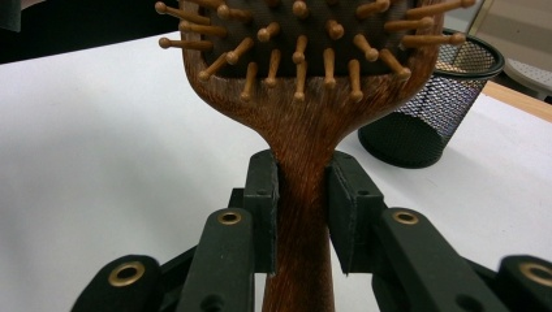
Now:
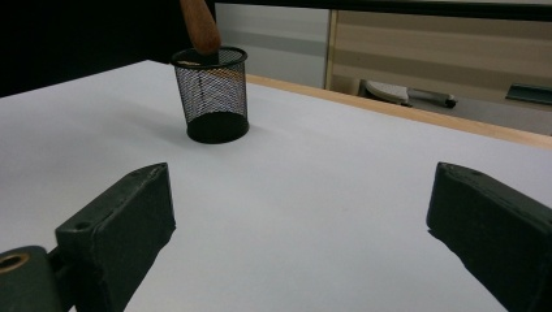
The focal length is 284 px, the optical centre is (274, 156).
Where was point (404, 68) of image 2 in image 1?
out of view
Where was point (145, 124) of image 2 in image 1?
hidden
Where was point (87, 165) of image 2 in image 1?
[247, 164]
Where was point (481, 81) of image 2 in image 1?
out of view
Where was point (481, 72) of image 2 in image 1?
out of view
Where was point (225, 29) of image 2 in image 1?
out of view
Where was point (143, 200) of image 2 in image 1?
on the gripper
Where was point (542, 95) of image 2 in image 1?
out of view
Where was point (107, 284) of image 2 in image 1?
on the gripper
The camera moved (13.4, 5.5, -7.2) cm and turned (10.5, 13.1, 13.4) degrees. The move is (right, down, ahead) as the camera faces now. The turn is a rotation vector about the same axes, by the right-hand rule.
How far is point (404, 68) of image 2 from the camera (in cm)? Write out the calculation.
Same point in image 1: out of view, so can't triangulate
Estimated depth ≈ 133.8 cm
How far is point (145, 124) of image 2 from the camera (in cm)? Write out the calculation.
Same point in image 1: hidden, so can't triangulate
Estimated depth ≈ 39.8 cm
